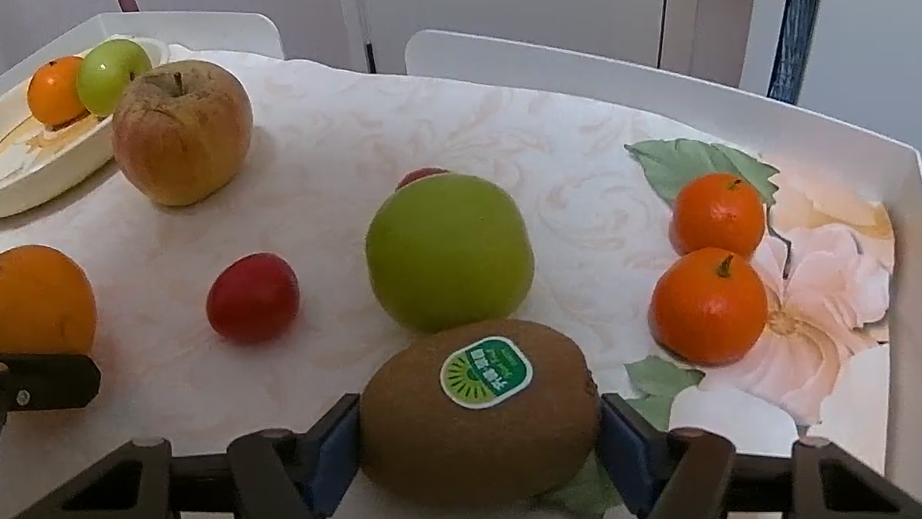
[INFO] gripper opening for the soft kiwi at pixel (433, 451) (centimetres): 5
[INFO] foreground pick, the small red tomato at pixel (252, 300) vs the soft kiwi at pixel (433, 451): soft kiwi
[INFO] farther from camera (the round orange at pixel (709, 304) vs the smooth green apple at pixel (114, 61)): smooth green apple
